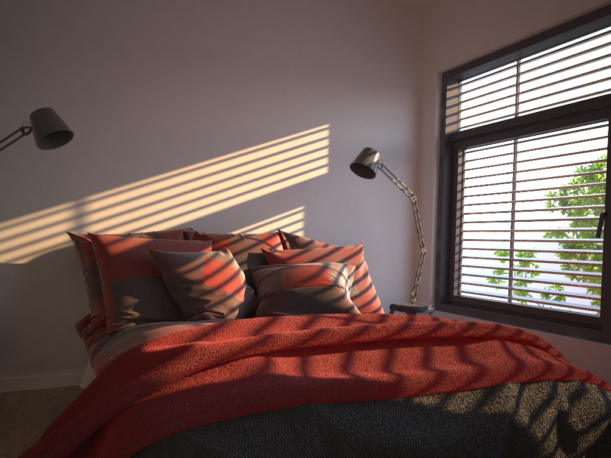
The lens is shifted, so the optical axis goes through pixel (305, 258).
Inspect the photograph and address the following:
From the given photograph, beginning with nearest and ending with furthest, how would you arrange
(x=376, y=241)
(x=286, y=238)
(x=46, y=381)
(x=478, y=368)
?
(x=478, y=368), (x=46, y=381), (x=286, y=238), (x=376, y=241)

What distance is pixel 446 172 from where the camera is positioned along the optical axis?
4.29 metres

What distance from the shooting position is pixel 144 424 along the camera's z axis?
146 cm

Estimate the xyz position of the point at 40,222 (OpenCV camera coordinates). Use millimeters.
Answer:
(-1629, -217, 3251)

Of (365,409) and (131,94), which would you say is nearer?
(365,409)

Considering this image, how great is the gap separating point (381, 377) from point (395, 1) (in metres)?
3.56

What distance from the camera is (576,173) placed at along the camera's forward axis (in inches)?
132

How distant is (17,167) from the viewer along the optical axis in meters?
3.19

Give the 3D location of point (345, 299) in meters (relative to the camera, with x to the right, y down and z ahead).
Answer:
(0.22, 0.23, 2.92)

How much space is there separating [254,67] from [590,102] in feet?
7.29

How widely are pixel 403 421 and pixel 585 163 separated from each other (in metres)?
2.42

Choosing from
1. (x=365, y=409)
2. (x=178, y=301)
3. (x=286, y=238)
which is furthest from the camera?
(x=286, y=238)

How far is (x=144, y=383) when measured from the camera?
5.20 feet

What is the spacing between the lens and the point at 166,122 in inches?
140

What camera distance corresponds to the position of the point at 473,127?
4.16 m

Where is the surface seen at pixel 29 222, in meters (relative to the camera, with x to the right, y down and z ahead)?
(-1.68, -0.22, 3.22)

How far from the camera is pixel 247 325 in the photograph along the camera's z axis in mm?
2120

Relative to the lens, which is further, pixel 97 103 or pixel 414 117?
pixel 414 117

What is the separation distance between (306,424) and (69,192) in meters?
2.48

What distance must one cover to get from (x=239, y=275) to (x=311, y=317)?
94 cm

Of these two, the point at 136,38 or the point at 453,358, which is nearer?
the point at 453,358

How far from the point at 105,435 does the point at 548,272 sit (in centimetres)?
298

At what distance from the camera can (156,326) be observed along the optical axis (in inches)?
101
